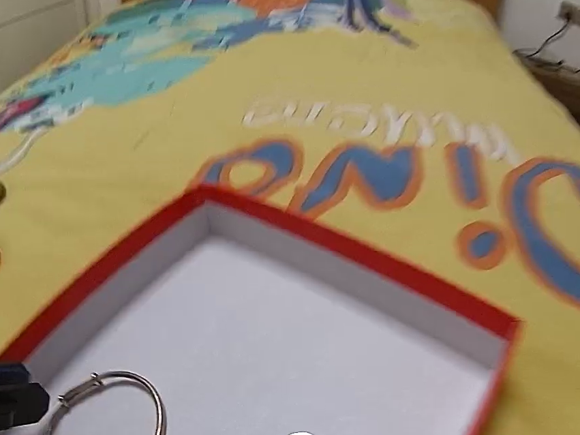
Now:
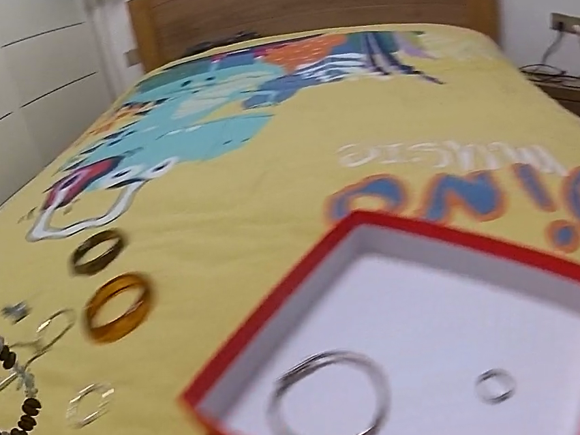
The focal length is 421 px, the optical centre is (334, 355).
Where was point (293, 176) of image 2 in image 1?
[186, 132]
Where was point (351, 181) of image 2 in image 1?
[243, 143]
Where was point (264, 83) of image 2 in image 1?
[227, 26]
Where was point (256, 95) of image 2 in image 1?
[211, 38]
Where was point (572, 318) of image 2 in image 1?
[455, 366]
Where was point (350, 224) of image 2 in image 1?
[193, 201]
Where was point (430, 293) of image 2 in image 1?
[267, 304]
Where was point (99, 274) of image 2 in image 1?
out of view
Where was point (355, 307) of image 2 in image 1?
[171, 311]
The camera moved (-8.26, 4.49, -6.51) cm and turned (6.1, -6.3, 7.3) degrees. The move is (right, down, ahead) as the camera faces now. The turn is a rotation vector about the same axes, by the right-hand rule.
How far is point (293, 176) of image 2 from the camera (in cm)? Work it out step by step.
Match in image 1: (186, 132)
Lens distortion: too large to triangulate
Depth ~ 45.9 cm
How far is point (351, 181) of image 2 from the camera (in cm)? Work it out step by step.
Match in image 1: (243, 143)
Lens distortion: too large to triangulate
Depth ~ 42.8 cm
